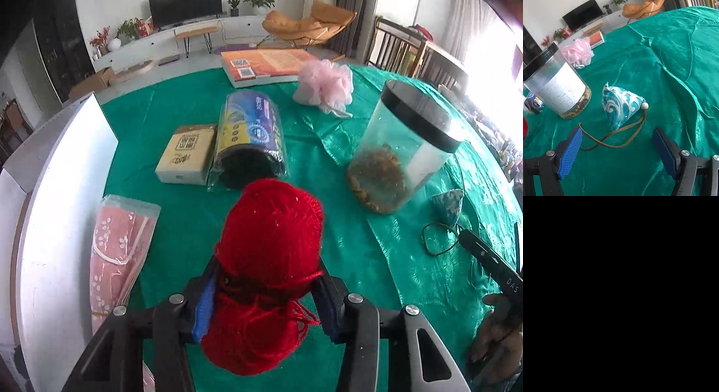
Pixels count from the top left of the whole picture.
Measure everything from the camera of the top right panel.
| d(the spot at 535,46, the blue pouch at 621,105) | 3.194 m. |
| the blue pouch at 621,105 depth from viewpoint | 0.122 m. |
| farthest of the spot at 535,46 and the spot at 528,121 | The spot at 535,46. |
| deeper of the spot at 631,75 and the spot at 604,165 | The spot at 631,75. |
